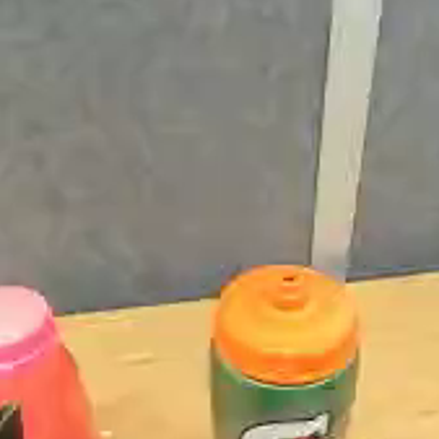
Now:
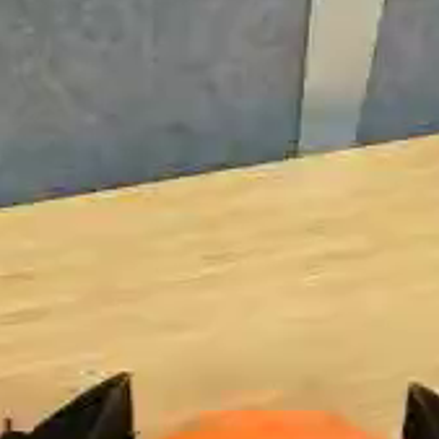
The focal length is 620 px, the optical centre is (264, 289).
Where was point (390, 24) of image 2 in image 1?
[362, 214]
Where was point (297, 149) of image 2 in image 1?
hidden
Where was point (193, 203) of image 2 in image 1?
hidden
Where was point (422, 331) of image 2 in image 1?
[389, 375]
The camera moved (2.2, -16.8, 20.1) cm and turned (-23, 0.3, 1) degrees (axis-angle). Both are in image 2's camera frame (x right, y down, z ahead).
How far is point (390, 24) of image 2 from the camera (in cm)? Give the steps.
Same point in image 1: (362, 214)
Lens distortion: small
Without the rotation = (362, 214) rotated by (23, -0.3, -1) degrees = (369, -69)
Disparity in y = -69 - 24 = -93 px
Pixels from centre = -69 - 289 = -358 px
Depth = (focal length × move down - pixels from centre × move ahead) / disparity = (620 × (-16.8) - (-358) × 20.1) / (-93) = (-10416 - (-7195.8)) / (-93) = -3220.2 / (-93) = 34.6 cm
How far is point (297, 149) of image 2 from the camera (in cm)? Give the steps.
Same point in image 1: hidden, so can't triangulate
Estimated depth ≈ 41.2 cm
